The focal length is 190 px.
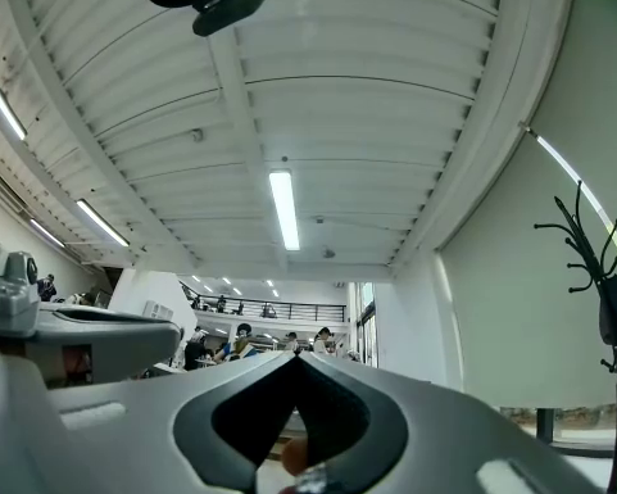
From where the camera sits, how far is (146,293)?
407.0 centimetres

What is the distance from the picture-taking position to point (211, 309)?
4797 mm

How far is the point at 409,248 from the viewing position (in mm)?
2629

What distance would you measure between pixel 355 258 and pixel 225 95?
2.89 m

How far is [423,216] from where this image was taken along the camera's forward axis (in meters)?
2.21

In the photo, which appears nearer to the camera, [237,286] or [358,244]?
[358,244]

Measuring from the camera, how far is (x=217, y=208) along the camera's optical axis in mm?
2375

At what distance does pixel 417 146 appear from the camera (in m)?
1.56

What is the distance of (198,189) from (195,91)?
3.755 ft

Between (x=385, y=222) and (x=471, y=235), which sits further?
(x=385, y=222)

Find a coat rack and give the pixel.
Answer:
(603, 306)

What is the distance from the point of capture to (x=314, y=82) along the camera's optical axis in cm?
119.7

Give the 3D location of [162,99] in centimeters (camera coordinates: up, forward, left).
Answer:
(130.4, 118.2, 124.0)

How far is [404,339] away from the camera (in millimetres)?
2735

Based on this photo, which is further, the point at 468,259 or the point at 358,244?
the point at 358,244

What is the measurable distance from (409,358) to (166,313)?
6.03 m

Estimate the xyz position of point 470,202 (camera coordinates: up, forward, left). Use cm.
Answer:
(46.4, 162.7, -162.9)

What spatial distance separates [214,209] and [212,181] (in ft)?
1.61
